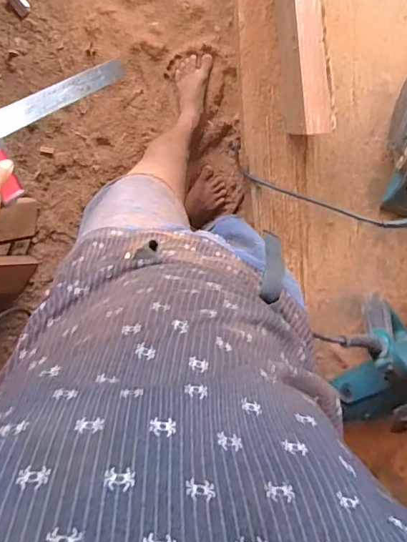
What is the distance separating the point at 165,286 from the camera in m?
0.432

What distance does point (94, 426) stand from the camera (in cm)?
27.6

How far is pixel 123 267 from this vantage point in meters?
0.495

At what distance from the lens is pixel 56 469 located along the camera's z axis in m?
0.251

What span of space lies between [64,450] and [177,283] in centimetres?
20.1

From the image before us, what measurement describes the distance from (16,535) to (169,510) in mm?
67

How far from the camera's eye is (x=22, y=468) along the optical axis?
0.248 meters

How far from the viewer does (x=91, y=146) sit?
133.1cm

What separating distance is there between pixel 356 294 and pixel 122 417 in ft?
1.891

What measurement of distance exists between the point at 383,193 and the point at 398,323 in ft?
0.655

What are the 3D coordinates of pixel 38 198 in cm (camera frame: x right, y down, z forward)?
(-51.6, -24.0, 138.4)

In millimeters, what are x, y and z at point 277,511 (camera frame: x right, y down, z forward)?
(34, 107, 262)

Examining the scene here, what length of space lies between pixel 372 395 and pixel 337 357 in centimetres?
10.7

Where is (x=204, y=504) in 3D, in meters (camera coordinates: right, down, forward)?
(-0.001, 0.104, 0.258)

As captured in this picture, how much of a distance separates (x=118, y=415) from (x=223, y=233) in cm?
49.7

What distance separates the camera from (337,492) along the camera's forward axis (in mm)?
287

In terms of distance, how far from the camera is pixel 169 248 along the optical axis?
0.580m

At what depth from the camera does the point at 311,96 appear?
0.576m
